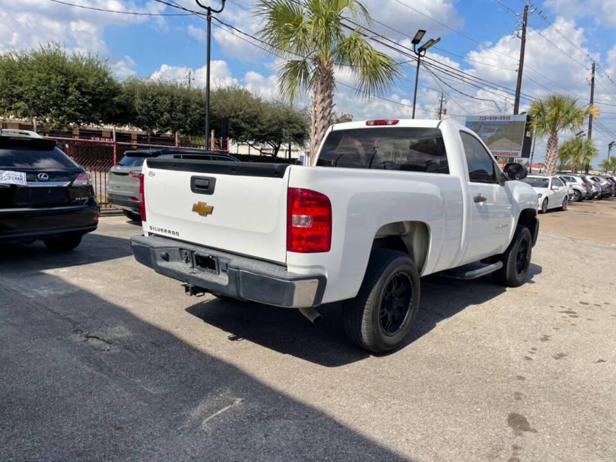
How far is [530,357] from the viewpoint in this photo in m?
3.93

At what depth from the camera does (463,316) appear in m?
4.96

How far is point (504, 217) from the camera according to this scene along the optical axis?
5.51m

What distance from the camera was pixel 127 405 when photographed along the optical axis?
2.85 meters

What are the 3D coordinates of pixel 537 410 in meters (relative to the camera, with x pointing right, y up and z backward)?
(1.51, -1.18, -3.05)

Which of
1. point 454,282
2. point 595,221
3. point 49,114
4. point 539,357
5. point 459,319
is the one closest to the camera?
point 539,357

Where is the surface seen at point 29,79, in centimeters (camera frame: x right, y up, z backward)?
(-1628, 884, -2711)

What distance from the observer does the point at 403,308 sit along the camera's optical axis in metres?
4.03

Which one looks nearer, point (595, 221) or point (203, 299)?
point (203, 299)

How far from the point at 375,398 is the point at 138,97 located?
109 feet

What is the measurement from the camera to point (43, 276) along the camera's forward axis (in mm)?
5559

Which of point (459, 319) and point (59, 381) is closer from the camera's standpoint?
point (59, 381)

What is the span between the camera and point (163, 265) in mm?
3816

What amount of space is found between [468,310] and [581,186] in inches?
1182

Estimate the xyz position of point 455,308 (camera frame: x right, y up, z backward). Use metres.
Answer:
(1.67, -0.88, -5.25)

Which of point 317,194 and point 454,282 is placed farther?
point 454,282

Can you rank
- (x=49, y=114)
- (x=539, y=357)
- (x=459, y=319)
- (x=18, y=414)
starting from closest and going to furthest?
(x=18, y=414)
(x=539, y=357)
(x=459, y=319)
(x=49, y=114)

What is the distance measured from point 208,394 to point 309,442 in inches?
31.7

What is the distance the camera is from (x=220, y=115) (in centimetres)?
3653

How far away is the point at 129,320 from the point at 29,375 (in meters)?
1.16

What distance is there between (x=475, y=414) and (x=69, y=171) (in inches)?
223

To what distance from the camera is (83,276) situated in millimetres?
5648

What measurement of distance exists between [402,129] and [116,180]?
7058mm
